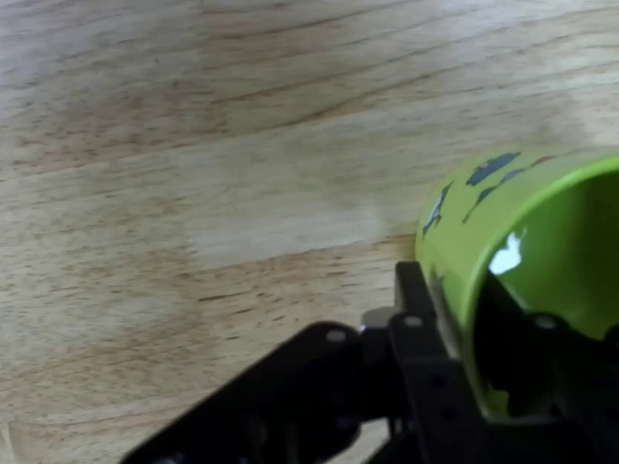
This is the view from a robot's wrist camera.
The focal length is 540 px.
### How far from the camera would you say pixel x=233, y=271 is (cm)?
22.6

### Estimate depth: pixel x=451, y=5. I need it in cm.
20.0

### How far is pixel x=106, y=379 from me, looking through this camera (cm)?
23.9

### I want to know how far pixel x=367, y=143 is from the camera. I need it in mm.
212

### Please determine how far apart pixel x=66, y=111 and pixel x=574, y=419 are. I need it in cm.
20.5

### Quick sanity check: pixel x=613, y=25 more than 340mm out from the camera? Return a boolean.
false

